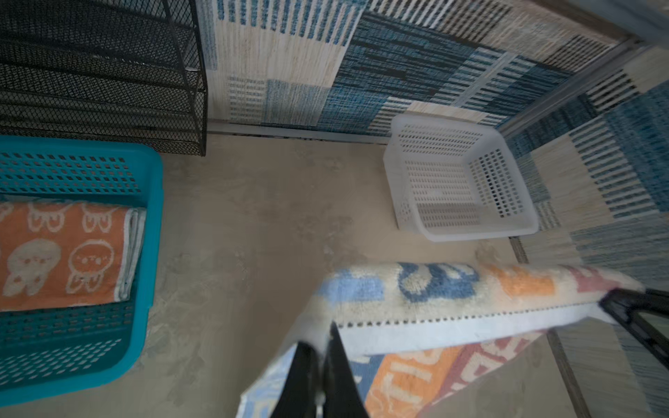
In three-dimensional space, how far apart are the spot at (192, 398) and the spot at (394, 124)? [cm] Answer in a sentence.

The vector from the spot at (192, 398) to the spot at (394, 124) has a length of 56.7 cm.

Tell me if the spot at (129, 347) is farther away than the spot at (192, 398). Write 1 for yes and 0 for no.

0

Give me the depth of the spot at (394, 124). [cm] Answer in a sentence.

The distance between the lens and the spot at (394, 124) is 51.1 cm.

